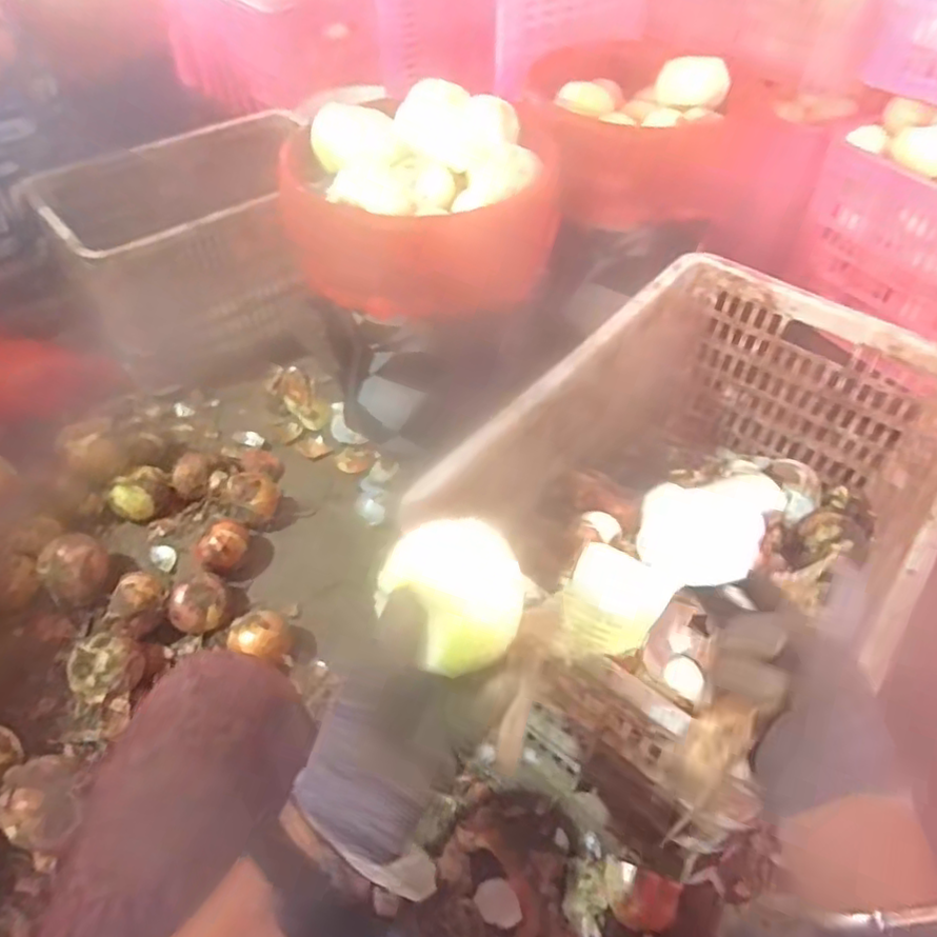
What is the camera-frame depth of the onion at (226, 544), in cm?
93.9
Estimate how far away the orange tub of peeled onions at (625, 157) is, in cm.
93.3
